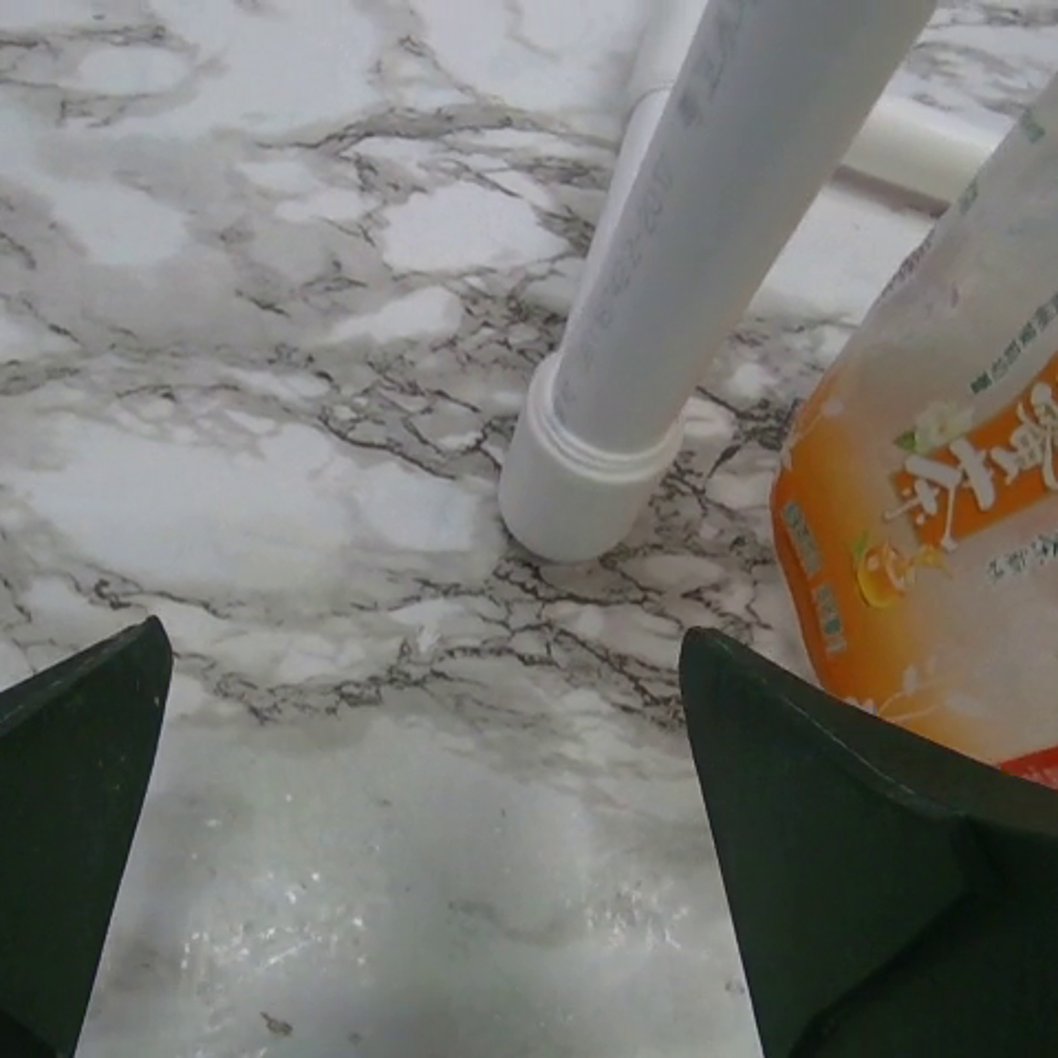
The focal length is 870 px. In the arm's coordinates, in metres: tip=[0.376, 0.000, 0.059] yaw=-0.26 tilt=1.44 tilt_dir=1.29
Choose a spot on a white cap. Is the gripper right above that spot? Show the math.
White cap: pixel (574, 497)
Spot straight below the gripper: (399, 737)
Error right in the picture ~ 0.031 m
Error up in the picture ~ 0.038 m
Picture right, in the arm's axes = (cos(yaw), sin(yaw)) = (cos(-0.26), sin(-0.26)) = (0.966, -0.257)
Picture up, in the arm's axes = (-sin(yaw), cos(yaw)) = (0.257, 0.966)
Move = error right * picture right + error up * picture up = 0.031 * (0.966, -0.257) + 0.038 * (0.257, 0.966) = (0.040, 0.029) m
Goal = tip + move = (0.376, 0.000) + (0.040, 0.029) = (0.416, 0.029) m
Length of the move = sqrt(0.040**2 + 0.029**2) = 0.049 m
Lined up (within 0.02 m)? 0.049 >= 0.02, so no
